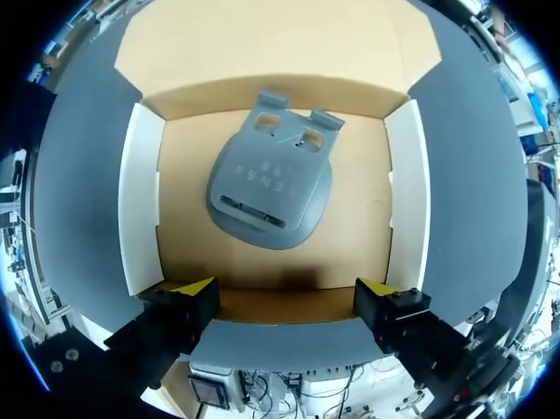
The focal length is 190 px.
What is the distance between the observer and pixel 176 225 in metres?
0.148

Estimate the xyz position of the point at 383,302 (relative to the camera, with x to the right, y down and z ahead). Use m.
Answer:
(0.046, 0.041, 0.068)

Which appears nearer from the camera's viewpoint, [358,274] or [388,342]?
[388,342]

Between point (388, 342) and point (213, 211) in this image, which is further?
point (213, 211)

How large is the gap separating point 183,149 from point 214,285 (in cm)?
11.7

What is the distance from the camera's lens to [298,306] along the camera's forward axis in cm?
12.3

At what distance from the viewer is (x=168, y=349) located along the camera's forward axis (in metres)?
0.046

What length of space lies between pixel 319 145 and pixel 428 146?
0.374ft

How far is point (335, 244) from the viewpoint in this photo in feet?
0.468

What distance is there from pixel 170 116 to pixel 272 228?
13.8 centimetres

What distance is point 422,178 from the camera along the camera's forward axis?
10.4 centimetres

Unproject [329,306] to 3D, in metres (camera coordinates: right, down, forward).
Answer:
(0.035, 0.069, 0.120)

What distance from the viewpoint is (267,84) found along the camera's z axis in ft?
0.375

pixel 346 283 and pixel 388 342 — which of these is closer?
pixel 388 342

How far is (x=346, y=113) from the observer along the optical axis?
140mm

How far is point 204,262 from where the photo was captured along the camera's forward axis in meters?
0.146

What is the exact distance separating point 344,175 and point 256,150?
6.8 cm
